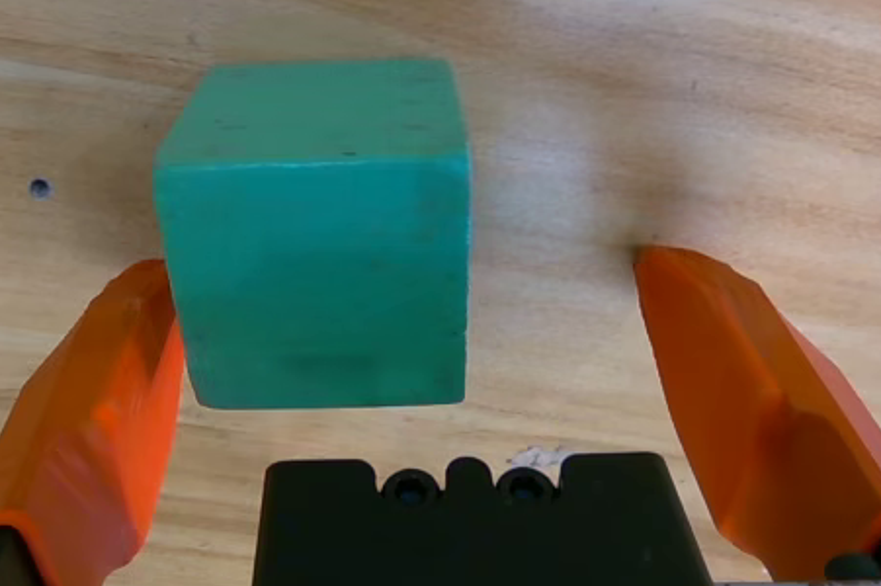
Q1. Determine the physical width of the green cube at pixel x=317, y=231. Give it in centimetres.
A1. 3.9 cm

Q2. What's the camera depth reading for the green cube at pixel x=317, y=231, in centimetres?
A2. 9.9 cm

